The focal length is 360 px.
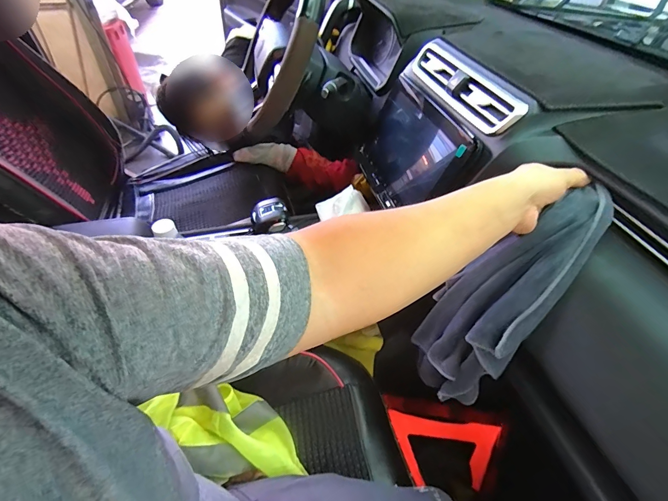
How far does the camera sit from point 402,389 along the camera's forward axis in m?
0.76

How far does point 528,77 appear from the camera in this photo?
504mm

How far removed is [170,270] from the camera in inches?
8.31

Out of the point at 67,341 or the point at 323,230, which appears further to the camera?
the point at 323,230

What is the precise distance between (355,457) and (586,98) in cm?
58.7

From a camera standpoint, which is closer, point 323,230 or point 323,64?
point 323,230

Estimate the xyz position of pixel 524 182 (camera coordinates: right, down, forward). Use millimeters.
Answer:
(194, -69, 370)

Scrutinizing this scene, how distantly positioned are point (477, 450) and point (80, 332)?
34.53 inches

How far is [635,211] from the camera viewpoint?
37.4cm

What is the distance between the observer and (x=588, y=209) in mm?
394

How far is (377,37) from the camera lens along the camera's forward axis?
0.94m

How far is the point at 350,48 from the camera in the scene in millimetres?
979

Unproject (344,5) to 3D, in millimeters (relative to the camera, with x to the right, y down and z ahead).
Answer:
(31, -703, 1041)

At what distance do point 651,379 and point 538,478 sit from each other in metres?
0.56

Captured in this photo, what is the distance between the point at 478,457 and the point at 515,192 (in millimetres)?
691

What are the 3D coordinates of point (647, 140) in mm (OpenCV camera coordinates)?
(350, -123, 405)

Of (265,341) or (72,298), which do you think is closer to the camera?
(72,298)

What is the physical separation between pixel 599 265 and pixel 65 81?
1170 millimetres

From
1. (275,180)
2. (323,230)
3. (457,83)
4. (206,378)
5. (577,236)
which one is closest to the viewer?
(206,378)

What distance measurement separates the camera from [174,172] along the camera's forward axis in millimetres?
1107

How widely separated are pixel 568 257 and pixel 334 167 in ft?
2.45

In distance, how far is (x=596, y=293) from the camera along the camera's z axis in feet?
1.25

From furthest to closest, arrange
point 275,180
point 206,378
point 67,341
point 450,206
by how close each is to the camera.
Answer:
point 275,180 > point 450,206 > point 206,378 > point 67,341
